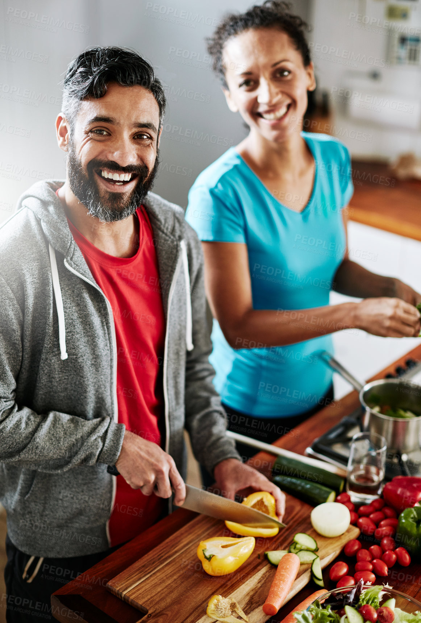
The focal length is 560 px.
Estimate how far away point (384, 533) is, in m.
1.097
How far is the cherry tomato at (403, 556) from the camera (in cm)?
103.7
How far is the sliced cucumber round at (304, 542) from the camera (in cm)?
105.1
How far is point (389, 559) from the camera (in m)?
1.038
